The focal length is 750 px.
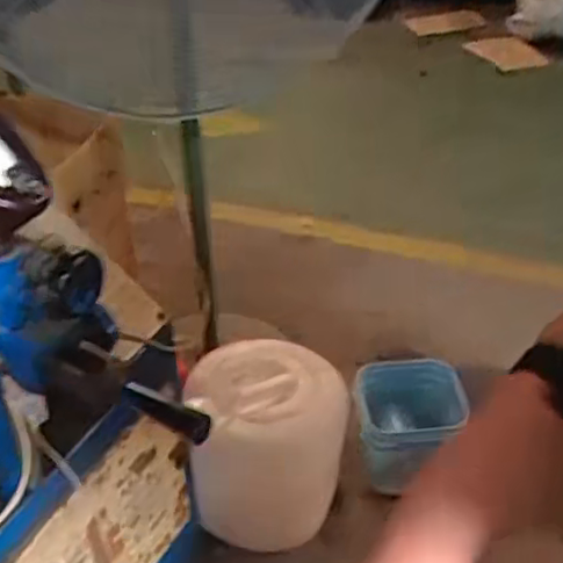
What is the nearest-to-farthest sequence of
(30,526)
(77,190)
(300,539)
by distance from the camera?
1. (30,526)
2. (77,190)
3. (300,539)

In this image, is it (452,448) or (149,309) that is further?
(149,309)

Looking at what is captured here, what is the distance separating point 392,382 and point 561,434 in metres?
1.222

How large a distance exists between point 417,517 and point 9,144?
360 mm

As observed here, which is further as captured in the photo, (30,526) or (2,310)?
(30,526)

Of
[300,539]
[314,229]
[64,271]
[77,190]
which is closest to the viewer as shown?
[64,271]

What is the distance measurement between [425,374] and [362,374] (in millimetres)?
142

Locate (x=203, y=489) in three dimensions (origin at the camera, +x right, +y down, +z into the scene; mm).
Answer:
(-138, 372, 1307)

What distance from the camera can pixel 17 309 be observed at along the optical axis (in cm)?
60.4

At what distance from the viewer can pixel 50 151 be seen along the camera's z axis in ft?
4.996

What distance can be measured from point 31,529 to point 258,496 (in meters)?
0.601

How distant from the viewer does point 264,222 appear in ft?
8.203

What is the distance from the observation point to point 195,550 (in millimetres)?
1378

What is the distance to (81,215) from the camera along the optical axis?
1354 mm

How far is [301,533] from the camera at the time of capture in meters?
1.439

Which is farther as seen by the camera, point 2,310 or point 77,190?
point 77,190

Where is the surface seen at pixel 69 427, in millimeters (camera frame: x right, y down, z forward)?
(-276, 190, 944)

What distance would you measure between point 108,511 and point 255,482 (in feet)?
1.379

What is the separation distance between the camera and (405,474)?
149.9 centimetres

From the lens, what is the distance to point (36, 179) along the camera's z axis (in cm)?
50.5

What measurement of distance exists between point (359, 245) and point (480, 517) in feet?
7.168

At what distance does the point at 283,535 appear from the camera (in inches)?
56.02

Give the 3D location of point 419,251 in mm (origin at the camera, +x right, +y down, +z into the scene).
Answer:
(437, -89, 2511)
